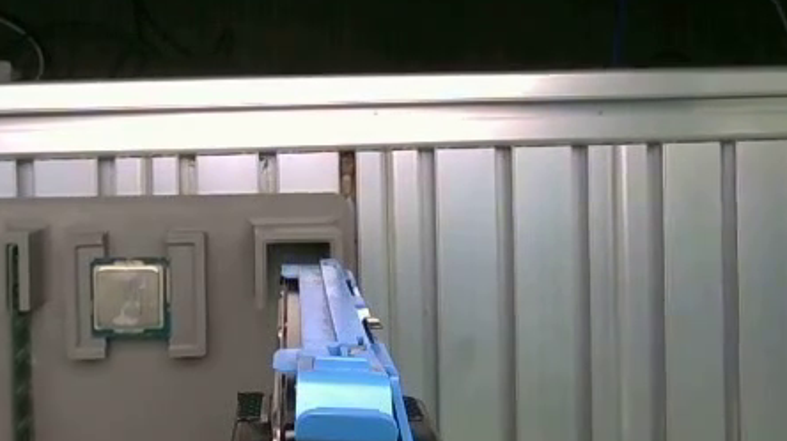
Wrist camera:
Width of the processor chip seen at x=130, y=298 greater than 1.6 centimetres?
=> yes
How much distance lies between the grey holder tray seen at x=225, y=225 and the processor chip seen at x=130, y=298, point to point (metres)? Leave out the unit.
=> 0.056
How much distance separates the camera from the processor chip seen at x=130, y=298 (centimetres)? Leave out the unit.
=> 32.7
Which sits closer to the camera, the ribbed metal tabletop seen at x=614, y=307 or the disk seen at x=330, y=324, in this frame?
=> disk
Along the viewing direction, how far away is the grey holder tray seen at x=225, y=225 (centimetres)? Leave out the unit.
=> 34.0
